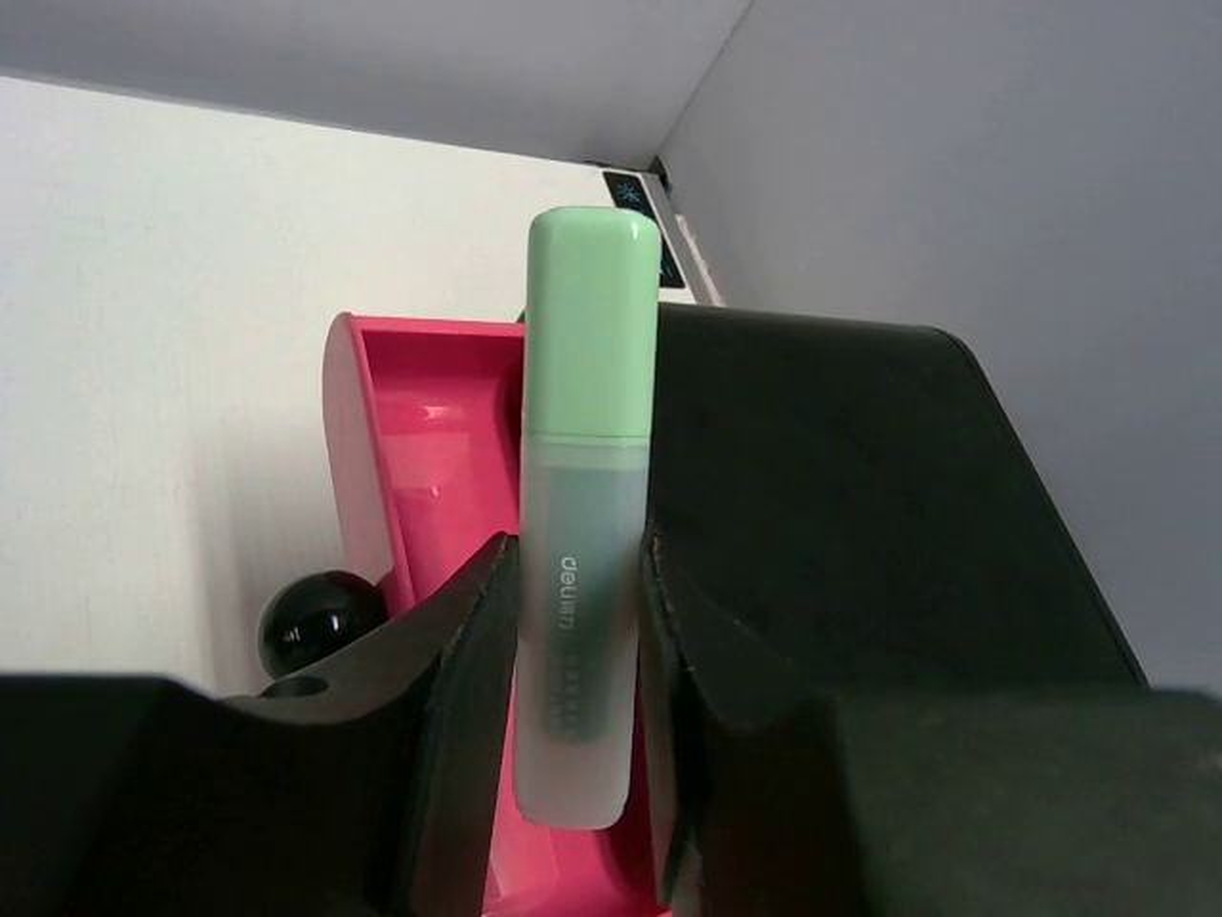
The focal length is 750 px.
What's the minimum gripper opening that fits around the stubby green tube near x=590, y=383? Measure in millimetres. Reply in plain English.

It's about 23 mm across.

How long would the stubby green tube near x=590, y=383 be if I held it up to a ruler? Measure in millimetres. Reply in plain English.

around 117 mm

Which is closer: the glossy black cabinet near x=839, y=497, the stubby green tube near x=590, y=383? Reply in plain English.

The stubby green tube, by the look of it.

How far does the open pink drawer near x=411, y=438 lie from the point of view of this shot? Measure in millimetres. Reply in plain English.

I'd estimate 231 mm.

